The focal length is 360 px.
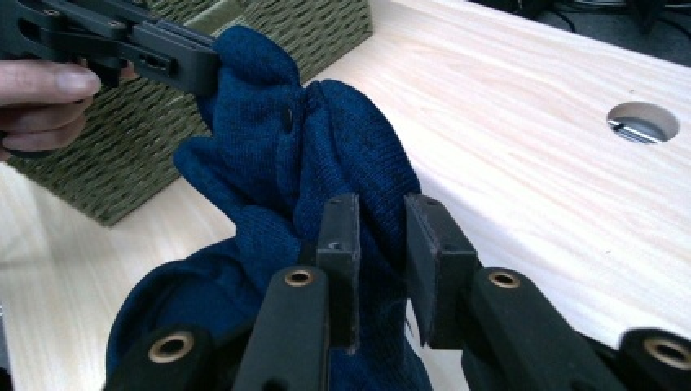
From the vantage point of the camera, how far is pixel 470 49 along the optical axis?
397 millimetres

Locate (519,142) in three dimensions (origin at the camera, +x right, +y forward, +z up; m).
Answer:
(0.154, 0.312, 0.047)

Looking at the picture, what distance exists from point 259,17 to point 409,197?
0.307 metres

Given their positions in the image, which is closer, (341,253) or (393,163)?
(341,253)

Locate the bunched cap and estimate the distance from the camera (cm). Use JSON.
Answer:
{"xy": [269, 163], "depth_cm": 15.3}

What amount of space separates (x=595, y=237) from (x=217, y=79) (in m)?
0.271

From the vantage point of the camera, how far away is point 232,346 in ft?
0.199

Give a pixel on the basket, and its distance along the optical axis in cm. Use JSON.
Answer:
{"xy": [162, 139], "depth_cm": 33.7}

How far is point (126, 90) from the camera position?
0.295 metres

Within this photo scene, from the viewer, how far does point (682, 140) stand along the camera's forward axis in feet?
0.926

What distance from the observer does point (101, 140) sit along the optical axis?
0.997ft

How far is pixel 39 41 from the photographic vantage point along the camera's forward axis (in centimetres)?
15.3

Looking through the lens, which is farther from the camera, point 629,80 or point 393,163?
point 629,80

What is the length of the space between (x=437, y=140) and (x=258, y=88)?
212 mm

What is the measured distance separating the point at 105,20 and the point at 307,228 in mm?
140

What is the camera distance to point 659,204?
257 millimetres

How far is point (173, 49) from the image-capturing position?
0.169 metres

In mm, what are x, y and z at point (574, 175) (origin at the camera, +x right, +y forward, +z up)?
(185, 284, 16)

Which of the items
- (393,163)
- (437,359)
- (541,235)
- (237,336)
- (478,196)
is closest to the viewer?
(237,336)
